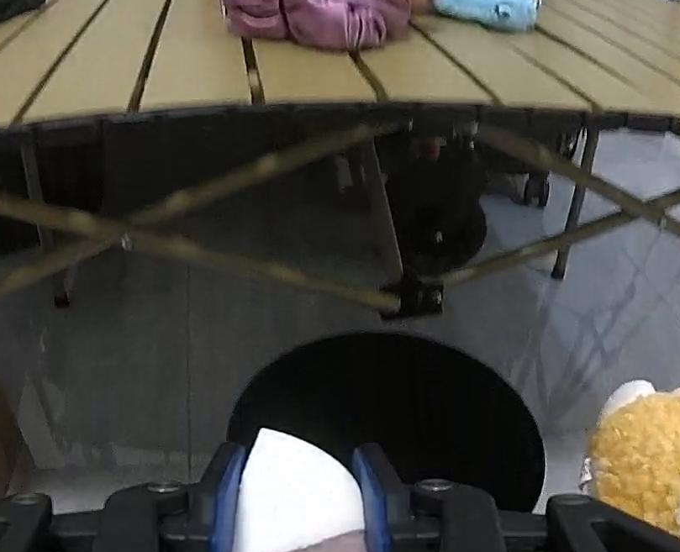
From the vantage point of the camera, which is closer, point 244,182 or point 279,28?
point 279,28

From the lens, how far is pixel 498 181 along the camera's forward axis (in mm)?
1316

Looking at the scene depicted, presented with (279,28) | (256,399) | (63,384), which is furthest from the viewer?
(63,384)

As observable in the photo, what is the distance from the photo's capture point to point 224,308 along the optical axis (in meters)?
0.939

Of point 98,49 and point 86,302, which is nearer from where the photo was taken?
point 98,49

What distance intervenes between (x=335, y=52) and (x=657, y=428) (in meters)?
0.277

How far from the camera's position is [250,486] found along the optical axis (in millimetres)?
119

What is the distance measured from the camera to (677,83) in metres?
0.391

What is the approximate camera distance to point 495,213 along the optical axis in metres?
1.213

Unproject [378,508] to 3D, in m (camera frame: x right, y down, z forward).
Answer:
(0.007, 0.041, 0.105)

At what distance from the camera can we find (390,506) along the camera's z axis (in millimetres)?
102

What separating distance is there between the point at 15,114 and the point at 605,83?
0.340m

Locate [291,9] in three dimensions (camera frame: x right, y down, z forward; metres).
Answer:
(-0.027, -0.159, 0.350)

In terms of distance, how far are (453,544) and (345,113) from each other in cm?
23.8

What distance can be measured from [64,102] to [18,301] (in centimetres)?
75.2

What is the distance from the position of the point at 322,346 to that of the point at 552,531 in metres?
0.394

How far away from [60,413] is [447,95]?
66.6cm

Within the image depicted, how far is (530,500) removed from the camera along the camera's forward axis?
0.394 meters

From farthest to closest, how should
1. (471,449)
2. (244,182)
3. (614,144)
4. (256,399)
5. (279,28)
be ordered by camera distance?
(614,144), (471,449), (256,399), (244,182), (279,28)

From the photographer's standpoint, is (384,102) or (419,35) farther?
(419,35)

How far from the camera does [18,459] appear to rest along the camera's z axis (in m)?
0.681

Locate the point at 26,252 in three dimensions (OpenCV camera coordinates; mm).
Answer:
(-562, -47, 1031)

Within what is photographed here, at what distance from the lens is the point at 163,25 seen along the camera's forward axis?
0.418 m
